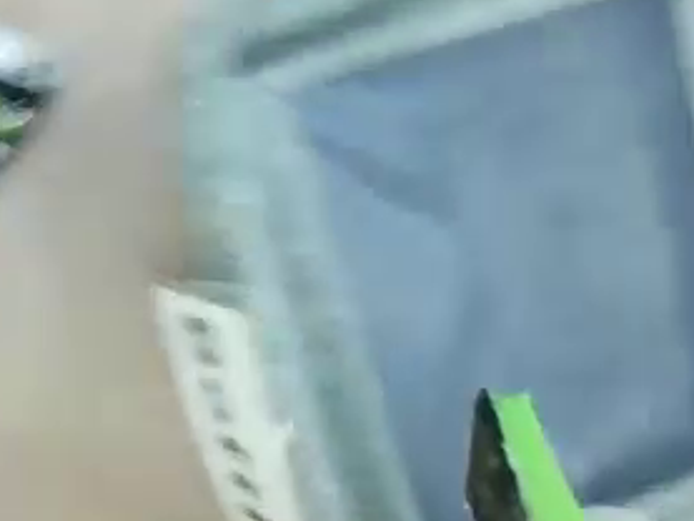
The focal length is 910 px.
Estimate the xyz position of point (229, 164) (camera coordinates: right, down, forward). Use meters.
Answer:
(-0.031, -0.026, 0.242)

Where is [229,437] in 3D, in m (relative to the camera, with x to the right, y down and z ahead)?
(-0.038, 0.058, 0.294)

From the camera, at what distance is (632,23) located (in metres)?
0.332

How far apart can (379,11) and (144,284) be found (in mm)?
127

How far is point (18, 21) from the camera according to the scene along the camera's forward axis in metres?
0.290

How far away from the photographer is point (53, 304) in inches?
12.18

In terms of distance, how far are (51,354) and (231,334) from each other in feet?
0.294

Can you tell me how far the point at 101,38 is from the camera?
0.297 m

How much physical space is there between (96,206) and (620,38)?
0.672 ft

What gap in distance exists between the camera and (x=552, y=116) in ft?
1.092

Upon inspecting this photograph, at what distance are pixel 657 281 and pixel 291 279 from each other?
0.149 metres

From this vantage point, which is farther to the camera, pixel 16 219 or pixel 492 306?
pixel 492 306

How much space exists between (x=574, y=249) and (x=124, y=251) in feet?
0.555

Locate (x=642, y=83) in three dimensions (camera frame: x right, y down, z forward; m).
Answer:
(0.116, -0.066, 0.337)

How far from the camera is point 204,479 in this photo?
1.090 feet

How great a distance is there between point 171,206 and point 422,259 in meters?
0.093

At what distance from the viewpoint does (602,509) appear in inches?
14.04

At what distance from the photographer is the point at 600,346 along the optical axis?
35.3cm

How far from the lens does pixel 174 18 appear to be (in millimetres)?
302
